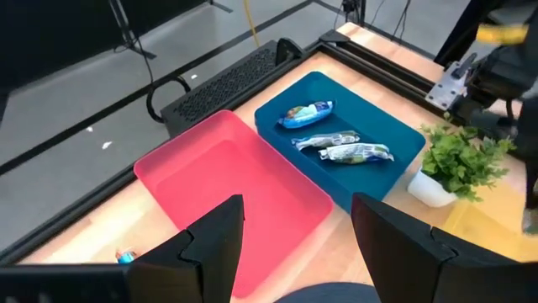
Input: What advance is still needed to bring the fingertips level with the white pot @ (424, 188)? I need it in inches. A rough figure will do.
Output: around 12 inches
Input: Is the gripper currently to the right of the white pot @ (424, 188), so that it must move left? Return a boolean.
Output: false
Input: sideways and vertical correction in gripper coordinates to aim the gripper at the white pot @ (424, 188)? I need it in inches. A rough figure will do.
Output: right 9 inches; down 6 inches
